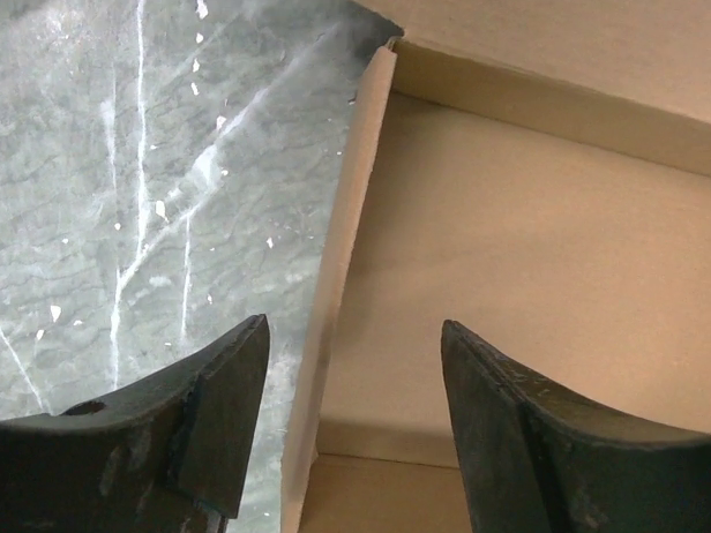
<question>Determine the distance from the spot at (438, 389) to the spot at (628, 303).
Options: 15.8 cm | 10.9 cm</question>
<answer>10.9 cm</answer>
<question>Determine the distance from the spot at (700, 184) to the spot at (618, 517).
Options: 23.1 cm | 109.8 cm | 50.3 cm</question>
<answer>23.1 cm</answer>
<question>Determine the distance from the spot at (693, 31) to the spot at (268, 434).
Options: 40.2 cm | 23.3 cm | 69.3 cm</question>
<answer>23.3 cm</answer>
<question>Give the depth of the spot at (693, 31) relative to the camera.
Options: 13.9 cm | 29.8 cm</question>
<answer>13.9 cm</answer>
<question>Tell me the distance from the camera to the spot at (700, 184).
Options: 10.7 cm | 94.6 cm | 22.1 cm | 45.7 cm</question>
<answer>22.1 cm</answer>
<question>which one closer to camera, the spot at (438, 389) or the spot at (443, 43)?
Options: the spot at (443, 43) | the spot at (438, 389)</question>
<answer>the spot at (443, 43)</answer>
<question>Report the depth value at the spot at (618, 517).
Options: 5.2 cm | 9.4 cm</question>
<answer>5.2 cm</answer>
